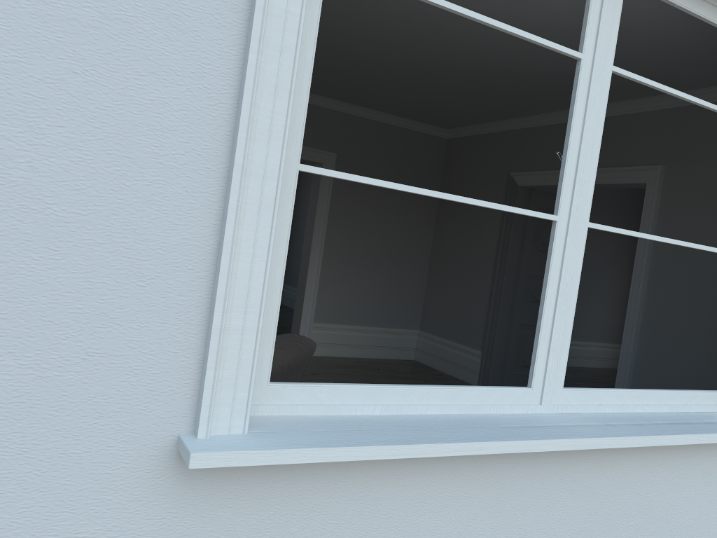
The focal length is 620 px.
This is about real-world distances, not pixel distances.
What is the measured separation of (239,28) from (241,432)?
3.14 ft

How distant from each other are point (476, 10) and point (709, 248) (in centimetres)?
197

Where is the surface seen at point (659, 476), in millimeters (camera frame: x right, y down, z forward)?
(1123, 787, 2318)

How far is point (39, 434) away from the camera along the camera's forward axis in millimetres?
1312

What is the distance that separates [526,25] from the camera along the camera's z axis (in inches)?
149

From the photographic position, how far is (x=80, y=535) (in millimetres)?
1370

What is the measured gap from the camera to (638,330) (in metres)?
4.82

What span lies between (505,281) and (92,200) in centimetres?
531

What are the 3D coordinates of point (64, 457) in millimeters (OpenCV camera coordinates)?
(-633, 414, 1339)

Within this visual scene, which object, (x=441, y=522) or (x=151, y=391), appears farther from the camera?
(x=441, y=522)

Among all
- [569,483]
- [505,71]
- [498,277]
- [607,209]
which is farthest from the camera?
[607,209]

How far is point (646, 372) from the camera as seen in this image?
4733mm

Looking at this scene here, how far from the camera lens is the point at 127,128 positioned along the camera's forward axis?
1334 mm

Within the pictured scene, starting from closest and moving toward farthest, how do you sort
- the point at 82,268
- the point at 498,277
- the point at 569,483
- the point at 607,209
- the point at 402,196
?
the point at 82,268
the point at 569,483
the point at 498,277
the point at 402,196
the point at 607,209

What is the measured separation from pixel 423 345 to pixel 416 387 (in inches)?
212

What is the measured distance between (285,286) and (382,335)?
4359 millimetres

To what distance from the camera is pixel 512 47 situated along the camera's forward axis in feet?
13.9

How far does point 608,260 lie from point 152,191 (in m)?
8.47

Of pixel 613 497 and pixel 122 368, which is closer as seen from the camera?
pixel 122 368

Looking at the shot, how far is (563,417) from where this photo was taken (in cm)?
216

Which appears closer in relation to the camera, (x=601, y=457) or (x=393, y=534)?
(x=393, y=534)

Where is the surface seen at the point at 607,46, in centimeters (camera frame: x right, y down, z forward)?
(87, -76, 216)

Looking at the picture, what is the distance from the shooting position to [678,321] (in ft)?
14.9
